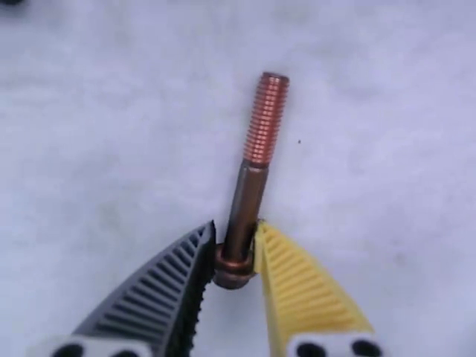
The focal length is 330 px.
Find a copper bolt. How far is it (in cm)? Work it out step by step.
Position in the image: (253, 171)
Edges: (229, 288), (271, 73)
Size in the image = sqrt((271 - 229)^2 + (288 - 73)^2) = 219 px
Physical size: about 7.6 cm
Distance = focal length * physical size / size in the image = 330 * 7.6 / 219 = 11.5 cm
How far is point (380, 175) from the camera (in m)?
0.124
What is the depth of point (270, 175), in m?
0.129
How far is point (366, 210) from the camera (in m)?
0.130
